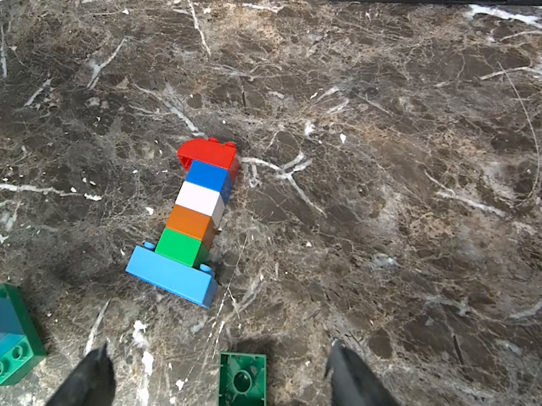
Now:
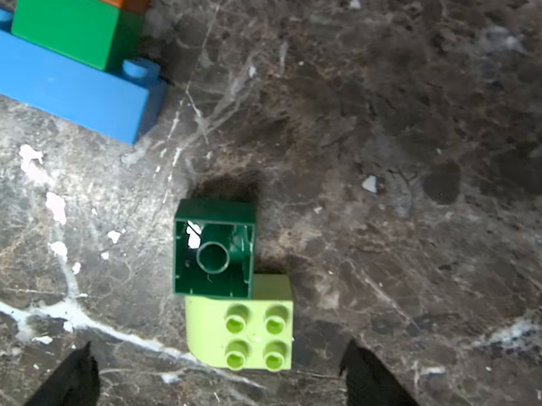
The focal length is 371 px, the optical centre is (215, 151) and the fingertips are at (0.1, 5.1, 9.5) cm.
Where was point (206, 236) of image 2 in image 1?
[238, 365]
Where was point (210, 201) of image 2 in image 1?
[240, 352]
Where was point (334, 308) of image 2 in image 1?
out of view
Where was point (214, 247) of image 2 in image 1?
[242, 374]
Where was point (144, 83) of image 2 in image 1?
[209, 274]
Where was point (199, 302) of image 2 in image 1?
out of view
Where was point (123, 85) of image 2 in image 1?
[201, 274]
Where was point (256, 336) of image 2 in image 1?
out of view
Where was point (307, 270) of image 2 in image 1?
out of view
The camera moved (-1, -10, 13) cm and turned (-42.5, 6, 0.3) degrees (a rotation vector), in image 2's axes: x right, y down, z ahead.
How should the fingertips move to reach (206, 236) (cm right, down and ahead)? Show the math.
In image 1: (238, 365)
Lens distortion: small, but non-square pixels can throw off triangulation
Depth by eye: about 14.7 cm
Right of the camera: about -0.4 cm
Down from the camera: about 3.1 cm
Offset = (right, down, depth) - fingertips = (-0.4, 3.1, 14.7) - (0.1, 5.1, 9.5) = (-0.5, -2.0, 5.2) cm
Between the fingers? no
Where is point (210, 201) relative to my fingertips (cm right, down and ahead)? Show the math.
In image 1: (240, 352)
Lens distortion: small, but non-square pixels can throw off triangulation
Depth by eye: about 15.6 cm
Right of the camera = (x - centre x) * depth / focal length = (210 - 215) * 15.6 / 371 = -0.2 cm
Down from the camera = (y - centre y) * depth / focal length = (201 - 151) * 15.6 / 371 = 2.1 cm
Offset = (right, down, depth) - fingertips = (-0.2, 2.1, 15.6) - (0.1, 5.1, 9.5) = (-0.3, -3.0, 6.1) cm
Between the fingers? no
